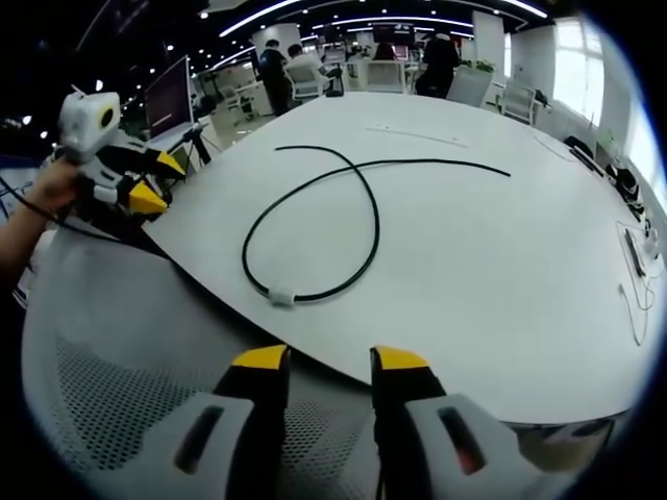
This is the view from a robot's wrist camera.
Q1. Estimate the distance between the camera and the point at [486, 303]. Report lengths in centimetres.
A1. ~21.1 cm

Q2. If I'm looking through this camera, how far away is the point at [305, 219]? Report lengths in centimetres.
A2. ~34.4 cm

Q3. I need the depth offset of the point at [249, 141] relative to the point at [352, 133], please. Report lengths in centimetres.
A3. ~11.4 cm

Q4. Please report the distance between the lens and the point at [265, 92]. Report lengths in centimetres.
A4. ~327.2 cm

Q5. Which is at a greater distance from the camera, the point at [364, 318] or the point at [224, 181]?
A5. The point at [224, 181]

